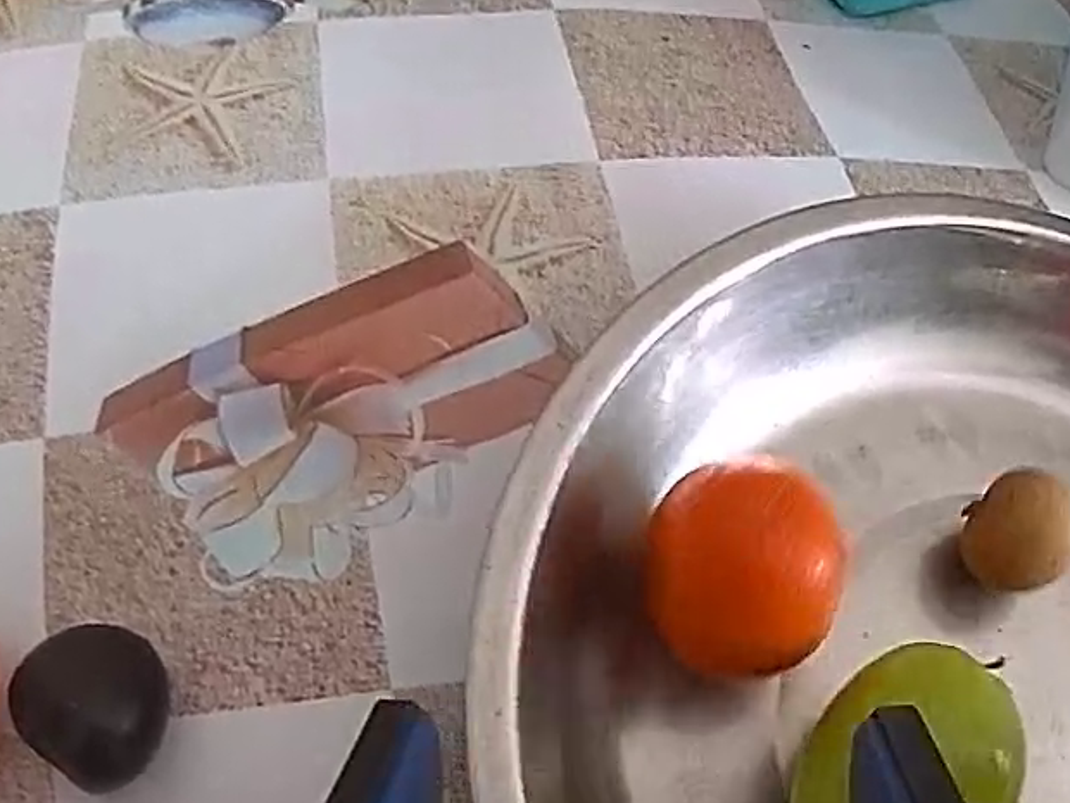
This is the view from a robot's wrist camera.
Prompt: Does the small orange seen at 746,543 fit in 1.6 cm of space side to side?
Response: No.

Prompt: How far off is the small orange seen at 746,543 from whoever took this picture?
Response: Along the camera's viewing axis, the small orange seen at 746,543 is 17.8 cm out.

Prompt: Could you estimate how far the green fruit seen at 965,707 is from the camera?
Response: The green fruit seen at 965,707 is at a depth of 16.9 cm.

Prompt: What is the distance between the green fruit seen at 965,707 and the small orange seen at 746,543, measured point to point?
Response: The small orange seen at 746,543 lies at a distance from the green fruit seen at 965,707 of about 4.7 cm.

